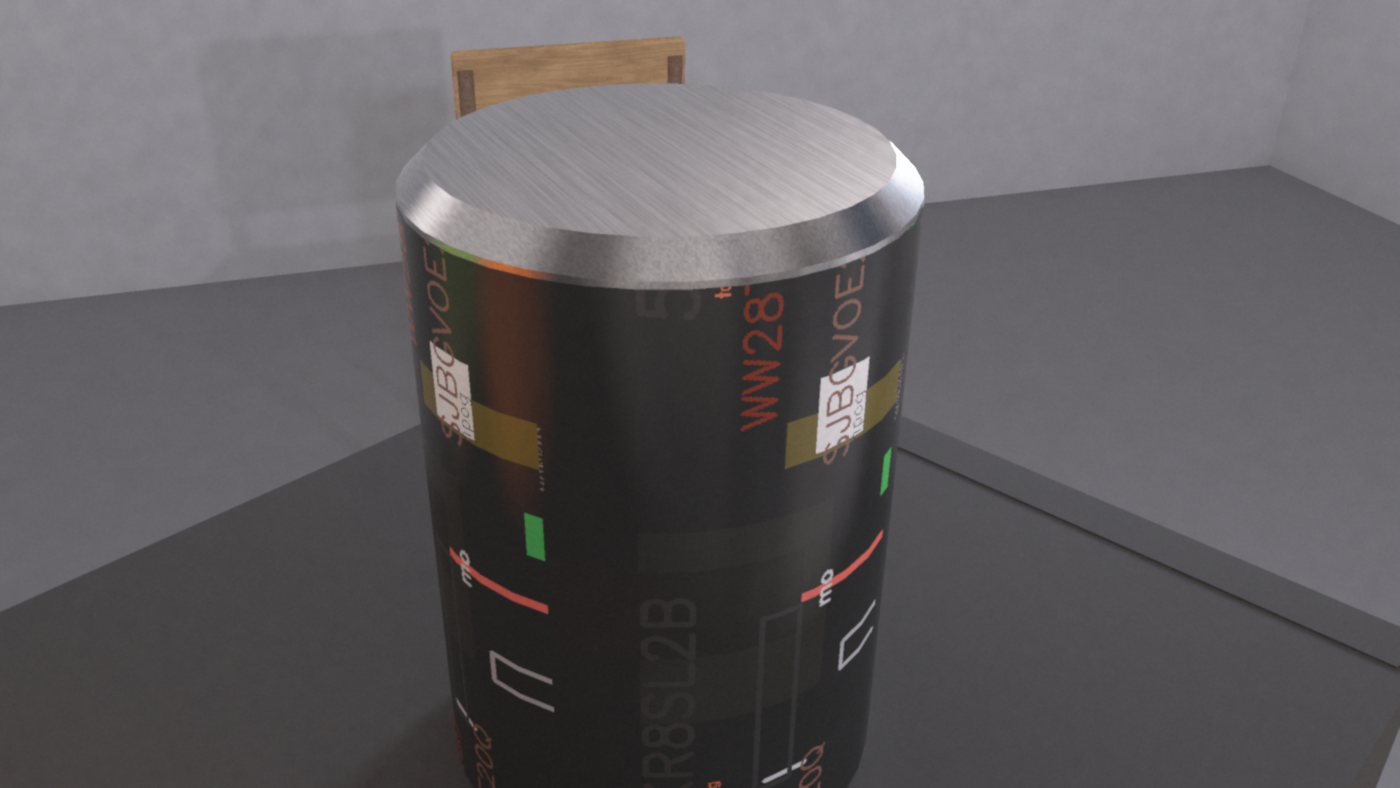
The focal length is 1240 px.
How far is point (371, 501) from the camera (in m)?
0.290
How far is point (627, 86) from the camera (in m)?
0.201
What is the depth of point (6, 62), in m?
2.921
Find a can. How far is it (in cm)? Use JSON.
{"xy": [660, 429], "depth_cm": 15.3}
